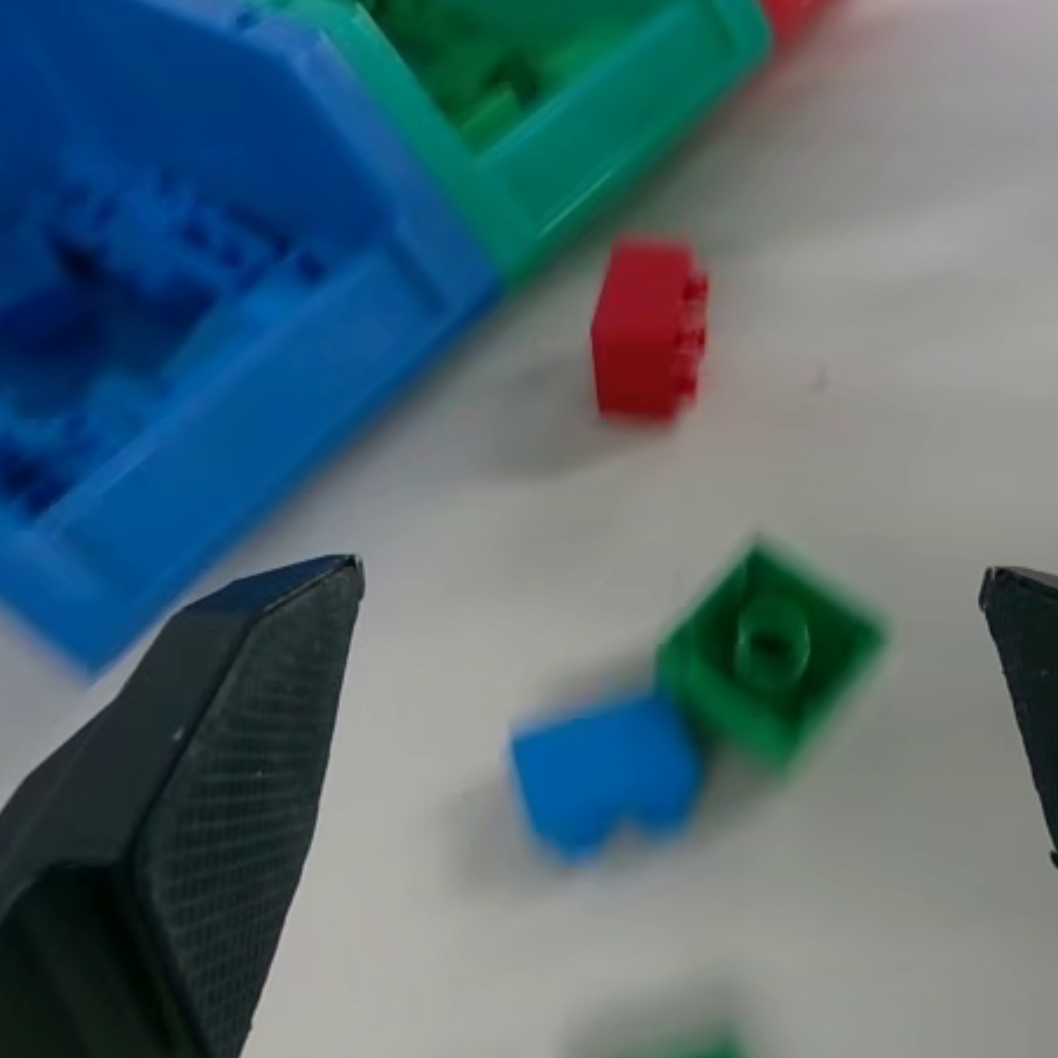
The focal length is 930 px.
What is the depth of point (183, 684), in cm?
6.8
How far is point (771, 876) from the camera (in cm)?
16.0
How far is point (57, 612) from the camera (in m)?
0.16
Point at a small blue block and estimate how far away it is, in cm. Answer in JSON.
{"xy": [619, 764], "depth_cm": 16.2}
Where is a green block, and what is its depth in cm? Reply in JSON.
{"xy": [764, 658], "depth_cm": 16.8}
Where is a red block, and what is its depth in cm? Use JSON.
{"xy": [654, 296], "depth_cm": 20.5}
